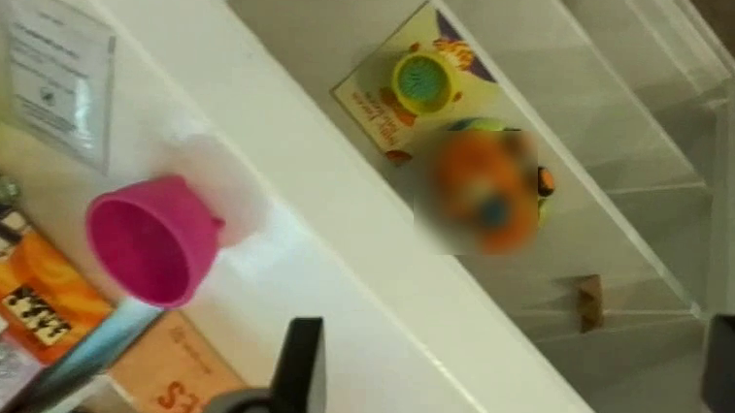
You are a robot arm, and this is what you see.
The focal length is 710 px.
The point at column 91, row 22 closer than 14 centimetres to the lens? No
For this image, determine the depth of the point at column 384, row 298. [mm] I'd say 325 millimetres.
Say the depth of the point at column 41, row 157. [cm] I'd estimate 36.5 centimetres.
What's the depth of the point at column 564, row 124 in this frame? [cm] It's about 92.9 centimetres away.
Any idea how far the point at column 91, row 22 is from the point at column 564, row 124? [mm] I'd say 723 millimetres.
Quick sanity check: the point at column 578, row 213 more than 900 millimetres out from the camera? No
